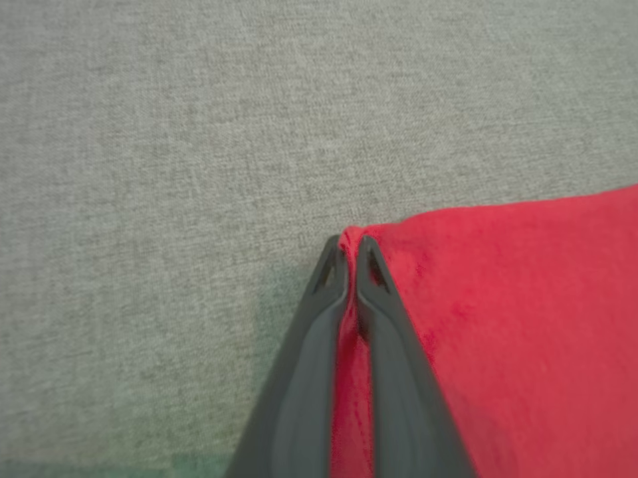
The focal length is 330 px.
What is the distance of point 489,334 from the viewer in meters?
0.098

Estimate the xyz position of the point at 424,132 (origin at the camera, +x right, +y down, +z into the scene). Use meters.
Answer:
(0.039, -0.040, 0.116)

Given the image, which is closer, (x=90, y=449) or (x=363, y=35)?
(x=90, y=449)

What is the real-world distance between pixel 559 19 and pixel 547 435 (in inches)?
7.27

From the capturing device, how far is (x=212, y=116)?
10.9 centimetres

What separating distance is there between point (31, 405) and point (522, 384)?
136 millimetres

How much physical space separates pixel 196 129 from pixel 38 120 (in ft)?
0.160

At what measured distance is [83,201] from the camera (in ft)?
0.322

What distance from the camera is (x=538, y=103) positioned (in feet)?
0.416

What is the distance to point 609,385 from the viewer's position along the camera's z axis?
96 mm

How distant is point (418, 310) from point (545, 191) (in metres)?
0.070

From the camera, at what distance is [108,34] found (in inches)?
4.51

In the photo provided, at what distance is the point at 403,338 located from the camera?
0.221 feet

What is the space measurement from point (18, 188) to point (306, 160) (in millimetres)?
86

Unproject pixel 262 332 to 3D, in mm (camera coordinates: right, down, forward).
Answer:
(-16, 26, 94)

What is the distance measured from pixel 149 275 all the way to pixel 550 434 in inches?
4.98

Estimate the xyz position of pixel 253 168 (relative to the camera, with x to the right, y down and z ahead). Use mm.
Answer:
(-21, -23, 106)

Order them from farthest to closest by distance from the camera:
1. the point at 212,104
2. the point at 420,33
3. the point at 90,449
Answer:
the point at 420,33 → the point at 212,104 → the point at 90,449

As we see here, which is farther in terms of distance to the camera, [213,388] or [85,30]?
[85,30]

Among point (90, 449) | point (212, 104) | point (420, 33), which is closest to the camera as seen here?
point (90, 449)

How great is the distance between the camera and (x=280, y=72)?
0.117m

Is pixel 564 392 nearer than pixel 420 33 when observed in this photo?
Yes

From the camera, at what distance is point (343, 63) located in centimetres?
12.1
